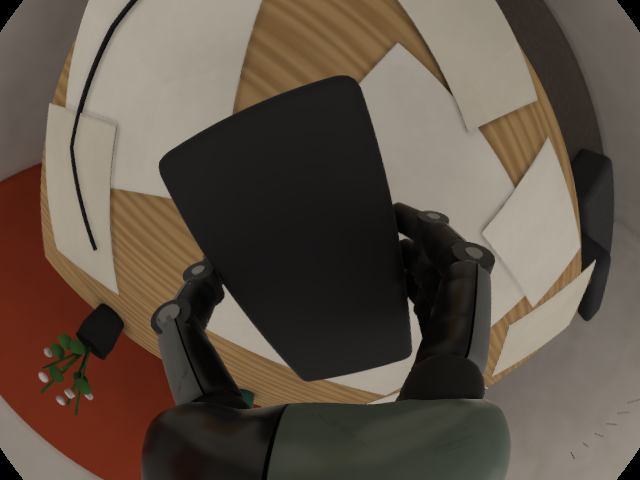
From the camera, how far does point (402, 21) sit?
0.218 m

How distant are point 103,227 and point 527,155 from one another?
3.087ft

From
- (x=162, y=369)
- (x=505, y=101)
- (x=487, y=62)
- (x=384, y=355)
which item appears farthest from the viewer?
(x=162, y=369)

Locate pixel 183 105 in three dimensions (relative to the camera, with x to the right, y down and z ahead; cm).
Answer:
(-21.6, -21.3, 27.6)

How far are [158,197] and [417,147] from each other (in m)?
0.459

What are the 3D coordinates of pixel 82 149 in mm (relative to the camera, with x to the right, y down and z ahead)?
(-518, -197, 279)

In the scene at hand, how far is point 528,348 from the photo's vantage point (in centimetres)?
67.3

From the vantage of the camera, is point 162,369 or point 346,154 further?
point 162,369

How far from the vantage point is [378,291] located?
0.121 metres

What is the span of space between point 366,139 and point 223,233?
7.5cm

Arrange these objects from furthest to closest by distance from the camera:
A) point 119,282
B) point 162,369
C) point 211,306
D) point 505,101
point 162,369 → point 119,282 → point 505,101 → point 211,306

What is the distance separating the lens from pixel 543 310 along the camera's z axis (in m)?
0.539

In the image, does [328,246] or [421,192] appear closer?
[328,246]

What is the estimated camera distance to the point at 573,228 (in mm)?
376

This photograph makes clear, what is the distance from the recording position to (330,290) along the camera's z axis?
0.391 ft

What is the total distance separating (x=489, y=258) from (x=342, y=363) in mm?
133

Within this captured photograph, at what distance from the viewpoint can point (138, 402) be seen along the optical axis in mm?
677

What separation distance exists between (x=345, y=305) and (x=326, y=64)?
31.6 cm

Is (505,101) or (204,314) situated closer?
(204,314)

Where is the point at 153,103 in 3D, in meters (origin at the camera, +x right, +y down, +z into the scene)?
(-0.280, -0.230, 0.267)

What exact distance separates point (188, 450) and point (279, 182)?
3.56 inches

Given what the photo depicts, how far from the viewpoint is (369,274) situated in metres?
0.115

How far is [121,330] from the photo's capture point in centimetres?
53.5
